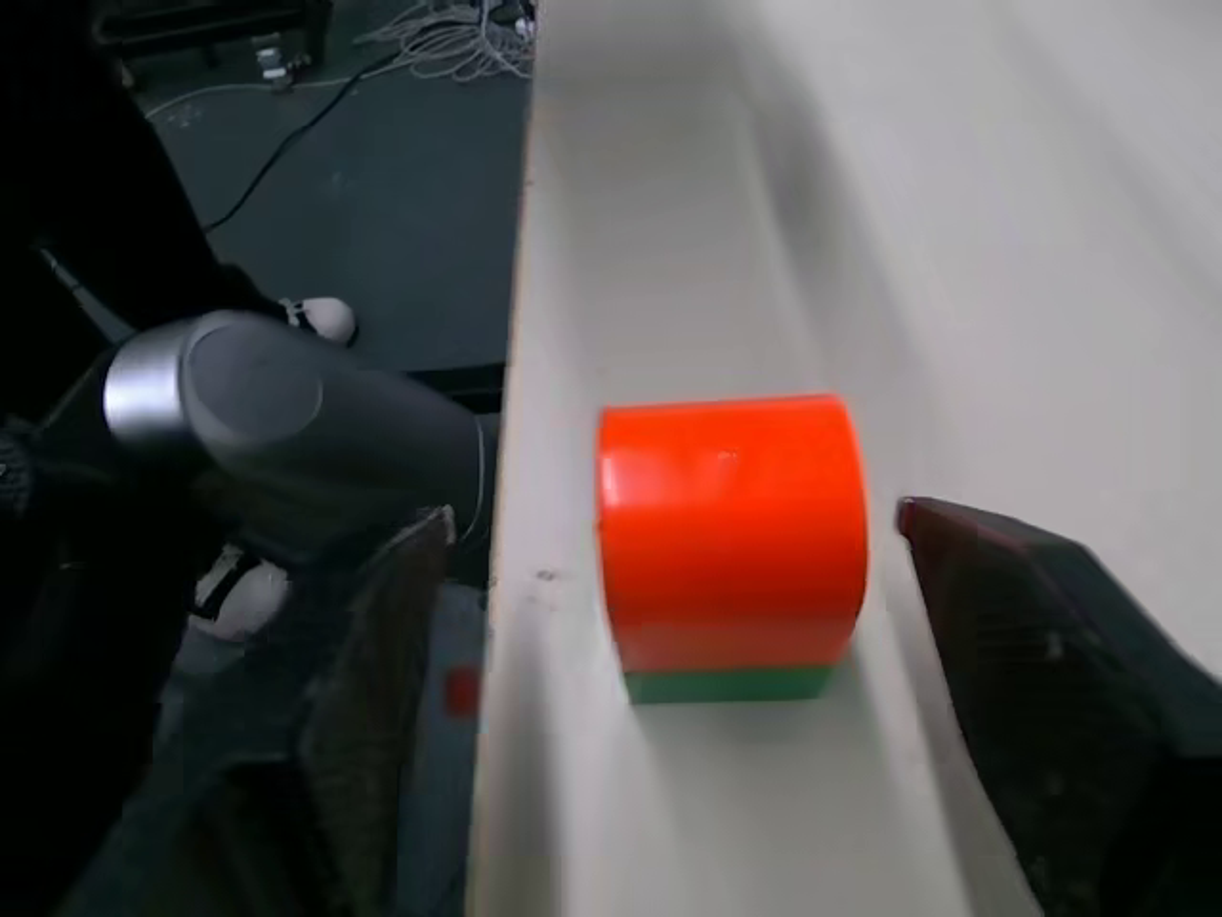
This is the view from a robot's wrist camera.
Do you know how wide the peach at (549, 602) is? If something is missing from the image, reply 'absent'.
absent
